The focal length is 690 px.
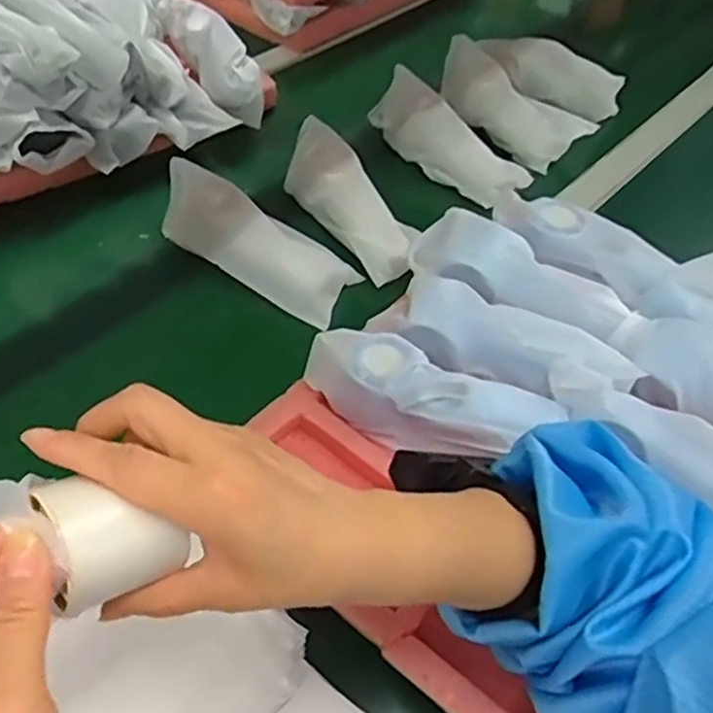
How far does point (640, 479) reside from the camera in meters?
0.378

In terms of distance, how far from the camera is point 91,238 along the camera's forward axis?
0.744m

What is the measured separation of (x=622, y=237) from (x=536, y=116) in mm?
247

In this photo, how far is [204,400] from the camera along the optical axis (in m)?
0.726

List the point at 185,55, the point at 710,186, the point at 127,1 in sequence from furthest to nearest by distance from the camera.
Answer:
1. the point at 710,186
2. the point at 185,55
3. the point at 127,1

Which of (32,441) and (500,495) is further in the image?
(500,495)

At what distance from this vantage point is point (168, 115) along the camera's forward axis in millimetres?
720

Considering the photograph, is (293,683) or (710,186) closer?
(293,683)

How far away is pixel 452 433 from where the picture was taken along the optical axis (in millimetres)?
501

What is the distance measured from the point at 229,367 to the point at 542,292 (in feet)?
1.062

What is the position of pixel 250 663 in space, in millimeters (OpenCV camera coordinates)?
(-61, 174, 386)

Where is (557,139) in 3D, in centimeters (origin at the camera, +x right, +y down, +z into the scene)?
(21.9, -24.3, 80.9)

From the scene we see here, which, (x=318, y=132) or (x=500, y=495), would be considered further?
(x=318, y=132)

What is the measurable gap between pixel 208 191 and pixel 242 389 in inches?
8.26

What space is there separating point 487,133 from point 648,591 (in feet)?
2.007

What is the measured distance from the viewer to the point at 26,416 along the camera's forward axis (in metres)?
0.521

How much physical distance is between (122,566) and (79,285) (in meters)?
0.578

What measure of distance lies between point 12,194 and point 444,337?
46.5 centimetres

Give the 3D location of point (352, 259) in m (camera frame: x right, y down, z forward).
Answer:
(-0.007, -0.094, 0.674)

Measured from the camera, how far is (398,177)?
2.673 ft

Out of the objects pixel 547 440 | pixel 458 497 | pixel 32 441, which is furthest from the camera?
pixel 547 440

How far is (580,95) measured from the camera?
0.898 metres

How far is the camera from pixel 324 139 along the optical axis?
2.305 feet
